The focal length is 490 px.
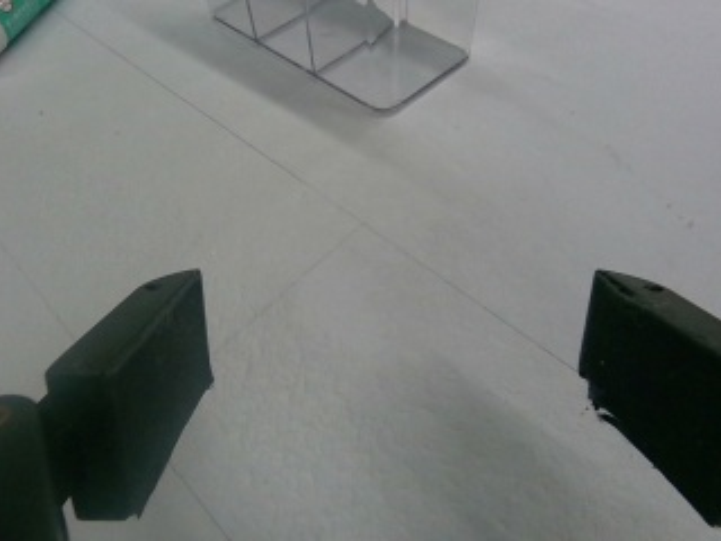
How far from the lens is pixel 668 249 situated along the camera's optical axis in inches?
6.31

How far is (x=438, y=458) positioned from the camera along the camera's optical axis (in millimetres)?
127

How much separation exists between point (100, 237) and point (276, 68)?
0.110m

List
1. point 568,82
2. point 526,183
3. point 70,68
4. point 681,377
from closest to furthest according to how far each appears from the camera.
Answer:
point 681,377, point 526,183, point 568,82, point 70,68

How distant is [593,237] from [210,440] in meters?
0.135

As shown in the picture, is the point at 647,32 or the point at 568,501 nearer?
the point at 568,501

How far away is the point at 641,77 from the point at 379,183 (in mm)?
126

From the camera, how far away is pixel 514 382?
0.450 ft

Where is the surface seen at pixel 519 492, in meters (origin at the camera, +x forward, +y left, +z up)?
(0.122, -0.039, -0.055)

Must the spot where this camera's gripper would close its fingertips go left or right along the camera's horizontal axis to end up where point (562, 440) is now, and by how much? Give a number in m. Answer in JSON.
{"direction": "right", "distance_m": 0.046}

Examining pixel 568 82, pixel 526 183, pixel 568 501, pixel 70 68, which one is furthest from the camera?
pixel 70 68

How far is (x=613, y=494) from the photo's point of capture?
121 mm

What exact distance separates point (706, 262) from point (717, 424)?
0.365 feet

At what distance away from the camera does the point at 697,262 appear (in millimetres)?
157

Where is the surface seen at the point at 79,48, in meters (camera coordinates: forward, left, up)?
(0.242, 0.142, 0.112)

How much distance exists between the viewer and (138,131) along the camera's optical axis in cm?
20.4

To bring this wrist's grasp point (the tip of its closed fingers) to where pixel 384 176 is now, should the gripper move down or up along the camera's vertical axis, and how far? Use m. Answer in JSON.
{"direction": "up", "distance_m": 0.041}

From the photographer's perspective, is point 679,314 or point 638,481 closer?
point 679,314

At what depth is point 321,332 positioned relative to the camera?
0.148 meters

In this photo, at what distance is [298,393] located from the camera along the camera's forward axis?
0.138 m

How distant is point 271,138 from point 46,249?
9.3 centimetres

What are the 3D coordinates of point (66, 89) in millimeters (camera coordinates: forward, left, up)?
(224, 137, 84)

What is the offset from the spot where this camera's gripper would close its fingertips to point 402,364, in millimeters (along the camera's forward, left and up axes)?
(29, -5, -21)

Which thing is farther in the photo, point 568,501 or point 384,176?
point 384,176

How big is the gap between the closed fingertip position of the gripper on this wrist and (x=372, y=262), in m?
0.050

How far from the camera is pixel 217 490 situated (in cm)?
12.4

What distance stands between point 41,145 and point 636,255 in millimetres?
233
